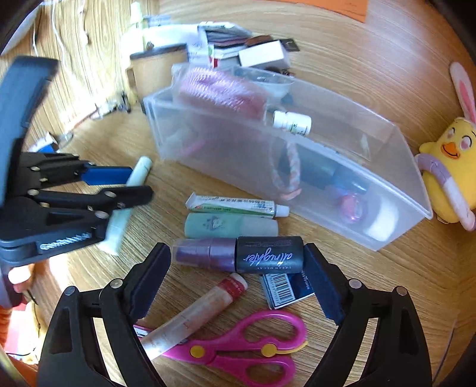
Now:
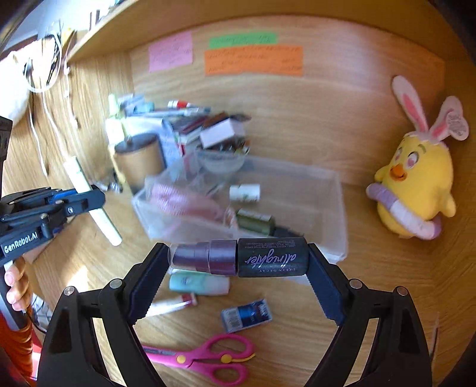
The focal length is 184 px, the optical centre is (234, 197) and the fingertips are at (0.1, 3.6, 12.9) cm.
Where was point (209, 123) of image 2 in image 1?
[253, 42]
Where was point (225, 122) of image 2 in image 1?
[272, 44]
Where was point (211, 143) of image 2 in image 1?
[251, 64]
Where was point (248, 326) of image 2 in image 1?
[302, 297]
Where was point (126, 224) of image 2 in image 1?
[132, 147]
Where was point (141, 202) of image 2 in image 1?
[158, 101]
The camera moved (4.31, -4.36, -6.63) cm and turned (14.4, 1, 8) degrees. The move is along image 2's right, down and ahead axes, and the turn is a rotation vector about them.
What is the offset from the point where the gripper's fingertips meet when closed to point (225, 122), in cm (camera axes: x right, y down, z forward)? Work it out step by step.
Same point in image 1: (272, 44)
Lens distortion: too large to triangulate
Depth ≈ 32.4 cm
Right of the camera ≈ -1.7 cm
Down from the camera ≈ -14.0 cm
From the fingertips = (right, down, depth) − fingertips = (-1.7, -14.0, 32.4) − (0.1, 3.6, 12.9) = (-1.8, -17.6, 19.5) cm
If I closed now, would that point be between the fingertips? no
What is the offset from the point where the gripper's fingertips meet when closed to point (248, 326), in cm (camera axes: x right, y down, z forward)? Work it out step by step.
Same point in image 1: (302, 297)
Lens distortion: too large to triangulate
Depth ≈ 15.5 cm
Right of the camera ≈ 1.4 cm
Down from the camera ≈ 13.2 cm
From the fingertips = (right, down, depth) − fingertips = (1.4, 13.2, 15.5) − (0.1, 3.6, 12.9) = (1.3, 9.6, 2.6) cm
If I closed now, would that point be between the fingertips? no
